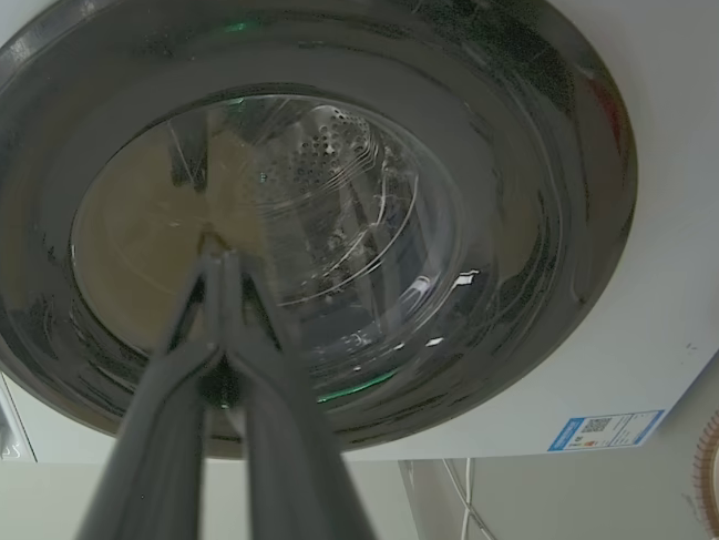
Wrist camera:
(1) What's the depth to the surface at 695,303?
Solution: Looks like 56.7 cm.
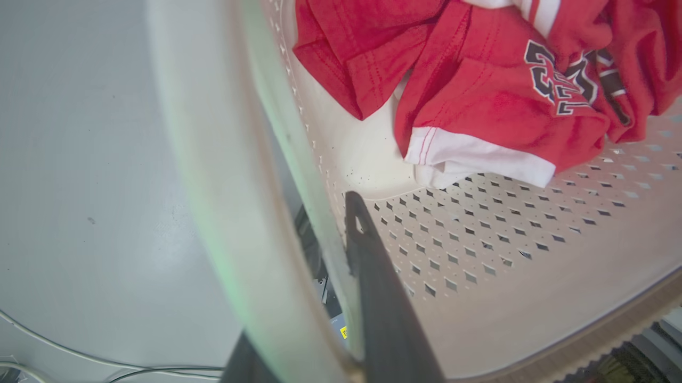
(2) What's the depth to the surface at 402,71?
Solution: Looks like 20.4 cm.
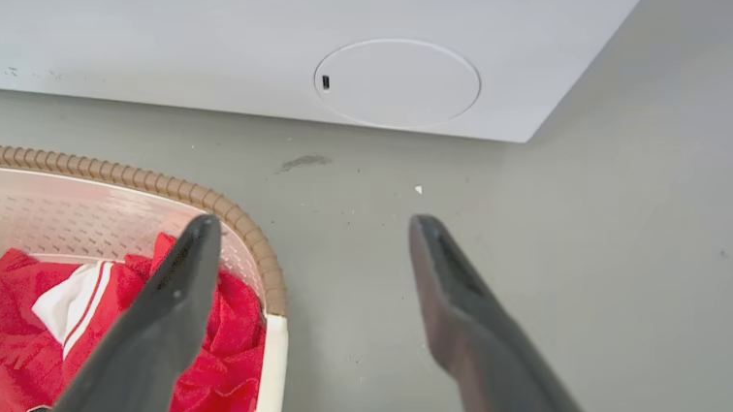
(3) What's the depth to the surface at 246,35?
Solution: Looks like 30.8 cm.
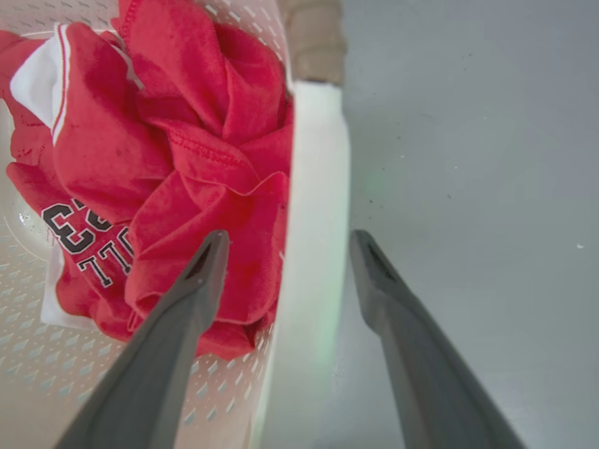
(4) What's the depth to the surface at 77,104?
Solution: Looks like 14.9 cm.
